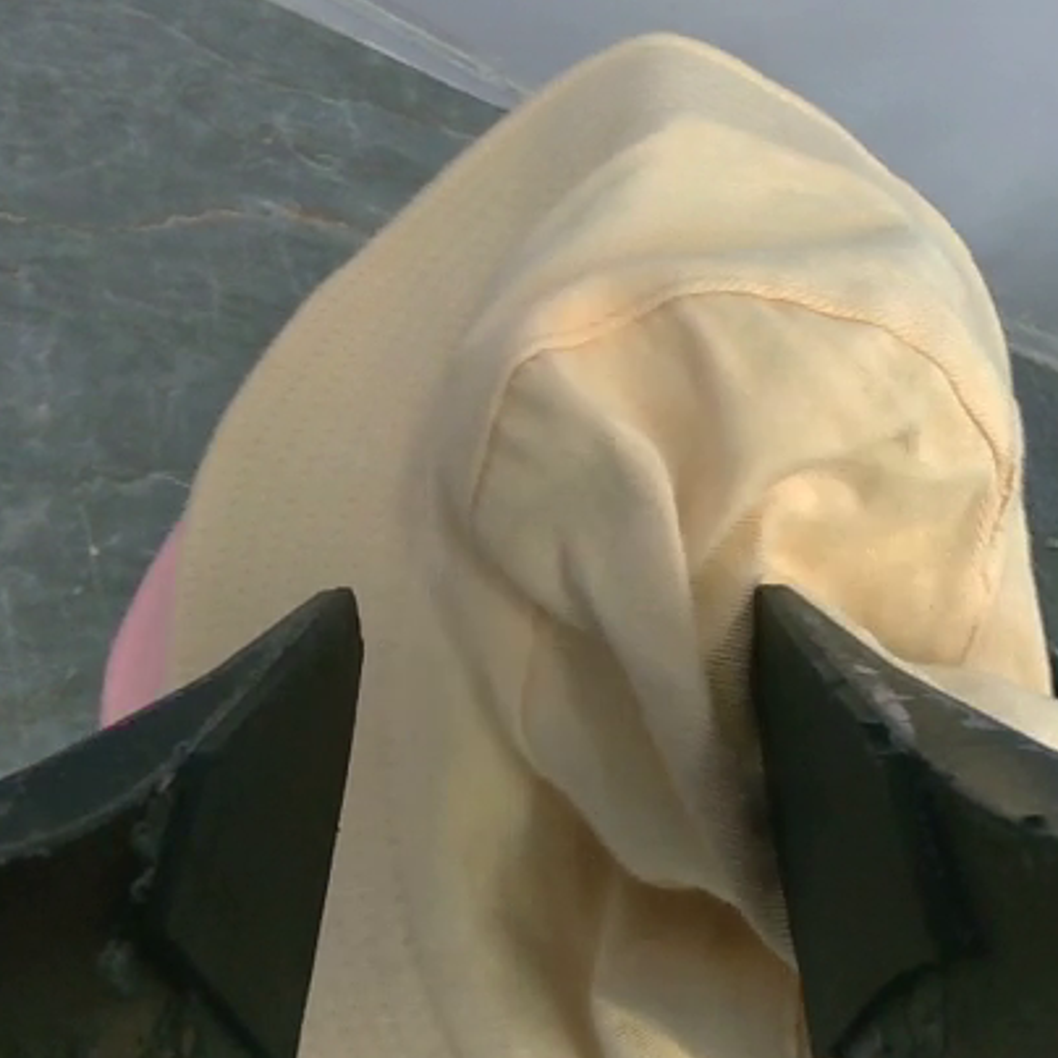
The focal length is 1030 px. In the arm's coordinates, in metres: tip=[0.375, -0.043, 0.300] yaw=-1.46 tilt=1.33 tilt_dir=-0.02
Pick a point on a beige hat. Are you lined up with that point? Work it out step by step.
Beige hat: pixel (666, 360)
Where the gripper would land if it went straight down: (552, 609)
Offset right in the image ≈ 0.008 m
Offset up in the image ≈ 0.033 m
Image right, in the arm's axes = (cos(yaw), sin(yaw)) = (cos(-1.46), sin(-1.46)) = (0.111, -0.994)
Image up, in the arm's axes = (-sin(yaw), cos(yaw)) = (0.994, 0.111)
Move = offset right · image right + offset up · image up = 0.008 · (0.111, -0.994) + 0.033 · (0.994, 0.111) = (0.034, -0.004) m
Target = tip + move = (0.375, -0.043) + (0.034, -0.004) = (0.409, -0.047) m
Length of the move = √(0.034² + (-0.004)²) = 0.034 m
Lined up (within 0.02 m)? 0.034 ≥ 0.02, so no
